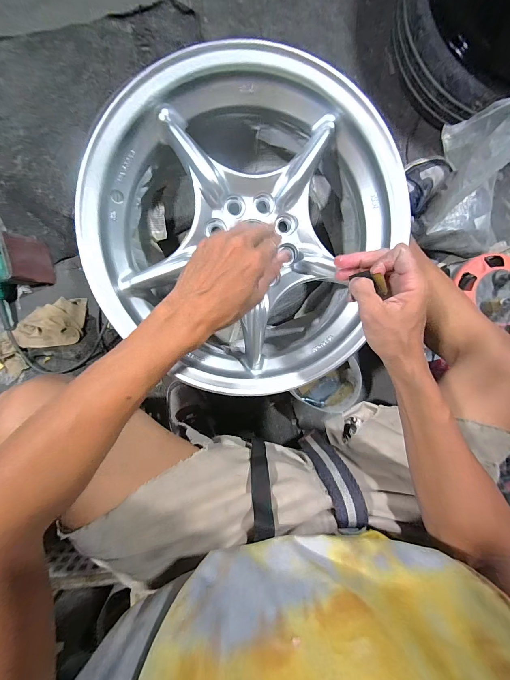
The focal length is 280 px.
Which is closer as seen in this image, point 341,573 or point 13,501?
point 13,501

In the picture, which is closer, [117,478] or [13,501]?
[13,501]

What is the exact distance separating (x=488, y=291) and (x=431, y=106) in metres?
0.459

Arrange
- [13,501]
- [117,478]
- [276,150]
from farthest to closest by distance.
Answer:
[276,150] → [117,478] → [13,501]

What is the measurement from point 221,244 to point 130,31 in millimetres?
840

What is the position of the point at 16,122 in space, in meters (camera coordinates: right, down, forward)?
(-0.586, -0.535, 0.695)

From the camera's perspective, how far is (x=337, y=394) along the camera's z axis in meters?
0.652

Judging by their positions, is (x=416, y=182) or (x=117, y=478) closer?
(x=117, y=478)

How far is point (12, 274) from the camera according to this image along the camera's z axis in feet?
1.913

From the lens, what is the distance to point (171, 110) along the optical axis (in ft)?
1.103

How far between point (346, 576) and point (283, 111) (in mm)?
525

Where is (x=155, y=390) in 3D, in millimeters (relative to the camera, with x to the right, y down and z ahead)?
(-240, 121, 682)

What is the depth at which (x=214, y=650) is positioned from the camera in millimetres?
201

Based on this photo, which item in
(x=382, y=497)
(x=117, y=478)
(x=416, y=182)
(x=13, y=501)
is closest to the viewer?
(x=13, y=501)

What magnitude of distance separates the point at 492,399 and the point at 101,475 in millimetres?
526

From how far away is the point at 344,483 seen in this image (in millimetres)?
354

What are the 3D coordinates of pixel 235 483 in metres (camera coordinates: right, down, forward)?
(-0.025, 0.180, 0.354)

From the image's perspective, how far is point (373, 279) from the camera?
0.308 metres

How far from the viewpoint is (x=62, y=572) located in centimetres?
54.6

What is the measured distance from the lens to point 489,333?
45.9 cm

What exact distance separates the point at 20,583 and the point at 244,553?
17.0 cm

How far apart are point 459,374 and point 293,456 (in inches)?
11.43

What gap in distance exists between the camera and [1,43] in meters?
0.696
